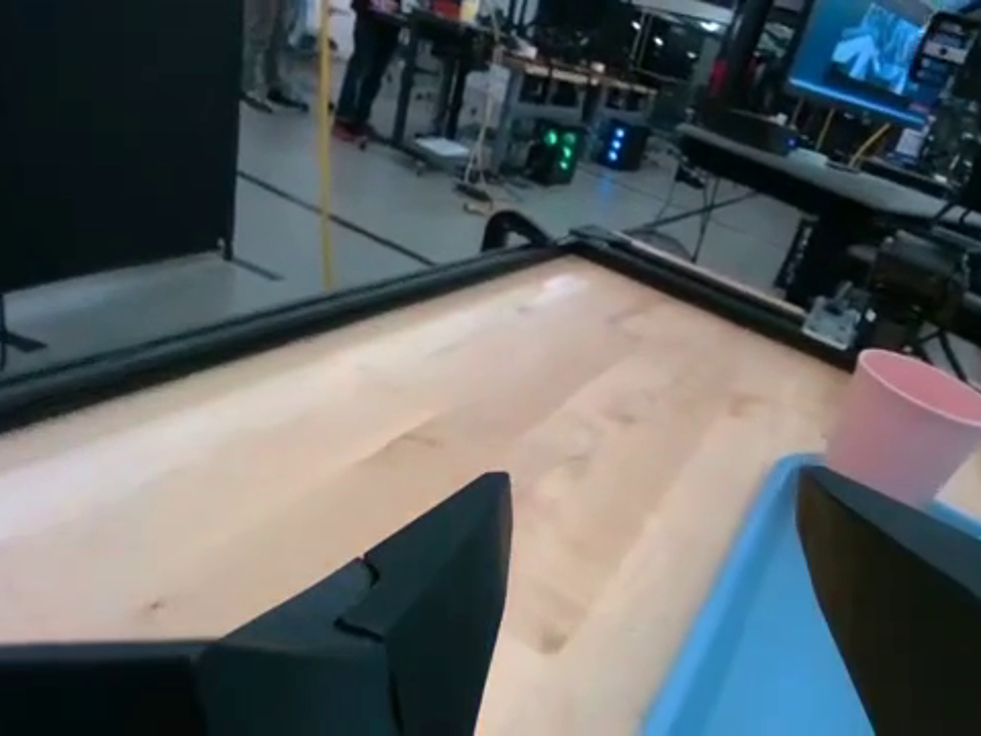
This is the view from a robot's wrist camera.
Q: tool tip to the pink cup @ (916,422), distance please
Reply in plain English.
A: The straight-line distance between the gripper tips and the pink cup @ (916,422) is 318 millimetres.
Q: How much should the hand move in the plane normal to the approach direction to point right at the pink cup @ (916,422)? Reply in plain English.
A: To line the gripper up with the pink cup @ (916,422) in its own frame, it should move 176 millimetres to the right and 98 millimetres down.
